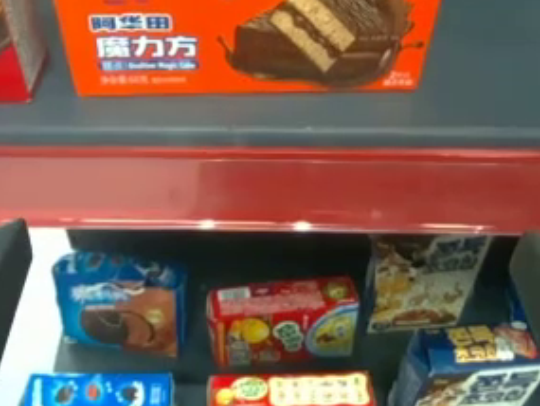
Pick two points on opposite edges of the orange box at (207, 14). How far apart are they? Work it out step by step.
Physical size ≈ 15.6 cm
Edges: (59, 14), (436, 14)
Size in pixels = 436 - 59 = 377 px
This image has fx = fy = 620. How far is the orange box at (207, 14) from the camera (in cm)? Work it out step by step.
Depth = focal length · physical size / size in pixels = 620 · 15.6 / 377 = 25.7 cm
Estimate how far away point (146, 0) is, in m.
0.247
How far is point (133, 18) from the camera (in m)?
0.253
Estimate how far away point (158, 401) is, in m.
0.537
